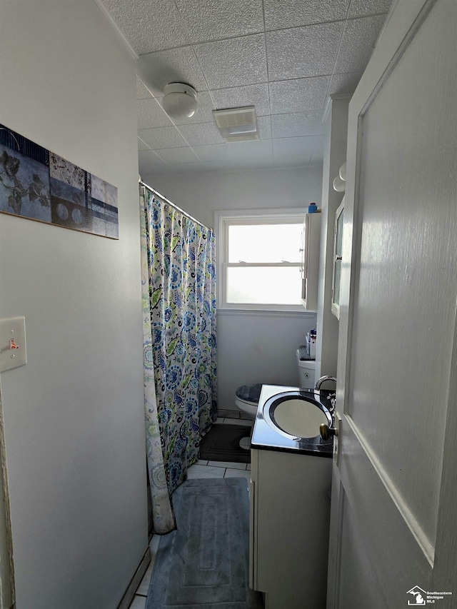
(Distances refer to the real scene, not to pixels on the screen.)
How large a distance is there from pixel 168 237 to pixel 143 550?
1735mm

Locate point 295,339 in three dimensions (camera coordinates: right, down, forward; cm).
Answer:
(69, 36, 272)

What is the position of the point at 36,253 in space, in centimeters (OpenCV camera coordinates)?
(-53, -14, 74)

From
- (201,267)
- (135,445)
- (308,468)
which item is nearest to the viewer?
(308,468)

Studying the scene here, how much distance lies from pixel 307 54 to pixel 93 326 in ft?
5.02

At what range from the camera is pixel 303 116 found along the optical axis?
1721 millimetres

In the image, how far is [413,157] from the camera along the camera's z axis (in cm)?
48

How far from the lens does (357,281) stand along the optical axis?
77cm

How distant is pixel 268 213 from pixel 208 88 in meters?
1.33

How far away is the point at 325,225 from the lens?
171 cm

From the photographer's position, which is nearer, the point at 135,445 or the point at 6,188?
the point at 6,188

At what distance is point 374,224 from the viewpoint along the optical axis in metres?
0.65

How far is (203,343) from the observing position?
2527 millimetres

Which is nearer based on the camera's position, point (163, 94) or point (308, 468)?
point (308, 468)

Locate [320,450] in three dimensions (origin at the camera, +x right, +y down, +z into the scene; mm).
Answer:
(370, 590, 1076)

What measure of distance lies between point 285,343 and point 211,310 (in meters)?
0.83

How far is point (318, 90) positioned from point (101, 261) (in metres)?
1.50

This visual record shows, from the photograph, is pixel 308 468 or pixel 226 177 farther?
pixel 226 177

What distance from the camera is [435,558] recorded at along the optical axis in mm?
378

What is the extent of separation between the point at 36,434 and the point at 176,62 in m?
1.63

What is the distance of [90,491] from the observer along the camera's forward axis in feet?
3.17

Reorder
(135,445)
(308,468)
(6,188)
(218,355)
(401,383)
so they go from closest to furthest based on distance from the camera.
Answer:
1. (401,383)
2. (6,188)
3. (308,468)
4. (135,445)
5. (218,355)

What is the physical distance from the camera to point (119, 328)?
45.1 inches
